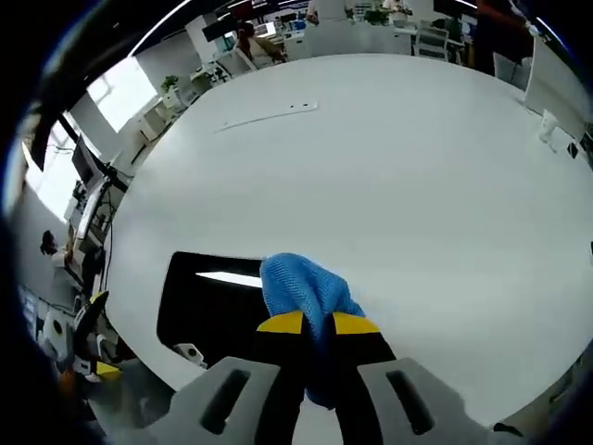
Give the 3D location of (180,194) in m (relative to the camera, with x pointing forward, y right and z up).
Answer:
(0.339, -0.262, 0.066)

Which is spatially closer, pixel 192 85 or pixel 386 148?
pixel 386 148

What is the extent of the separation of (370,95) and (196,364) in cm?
59.2

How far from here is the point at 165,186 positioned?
1.236ft

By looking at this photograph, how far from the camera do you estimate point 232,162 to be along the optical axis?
1.106 ft

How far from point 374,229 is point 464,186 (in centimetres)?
16.0

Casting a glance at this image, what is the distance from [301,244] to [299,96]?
39.6 centimetres

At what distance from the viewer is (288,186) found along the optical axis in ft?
0.891

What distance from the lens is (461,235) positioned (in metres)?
0.181

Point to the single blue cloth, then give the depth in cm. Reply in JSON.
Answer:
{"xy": [301, 287], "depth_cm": 10.3}

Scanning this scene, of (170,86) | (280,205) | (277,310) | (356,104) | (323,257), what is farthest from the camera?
(170,86)

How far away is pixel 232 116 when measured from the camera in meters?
0.454

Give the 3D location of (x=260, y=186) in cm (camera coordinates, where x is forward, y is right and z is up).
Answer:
(28.5, -6.9, 5.9)

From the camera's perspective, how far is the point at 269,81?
54.9 cm

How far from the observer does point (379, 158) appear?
10.33 inches

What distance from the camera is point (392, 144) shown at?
0.272 metres

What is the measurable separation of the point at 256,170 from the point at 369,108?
0.859 ft

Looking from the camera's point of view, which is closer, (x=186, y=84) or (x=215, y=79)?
(x=186, y=84)
